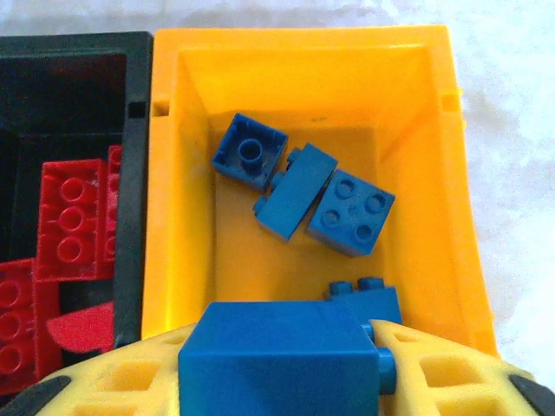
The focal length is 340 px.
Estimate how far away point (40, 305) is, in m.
0.172
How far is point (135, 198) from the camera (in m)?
0.125
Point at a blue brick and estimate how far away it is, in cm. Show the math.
Pixel: (280, 212)
Endpoints: (267, 229), (319, 150)
Size in the image = sqrt((319 - 267)**2 + (229 - 150)**2) = 95 px
Actual size ~ 4.8 cm
Distance = focal length * actual size / size in the image = 340 * 4.8 / 95 = 17.2 cm
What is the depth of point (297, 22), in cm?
22.5
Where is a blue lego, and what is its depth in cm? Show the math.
Pixel: (251, 147)
Endpoints: (236, 179), (262, 124)
Size in the image = sqrt((262 - 236)**2 + (179 - 124)**2) = 61 px
Actual size ~ 3.3 cm
Distance = focal length * actual size / size in the image = 340 * 3.3 / 61 = 18.4 cm
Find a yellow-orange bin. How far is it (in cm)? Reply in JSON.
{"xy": [367, 94], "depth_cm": 17.3}
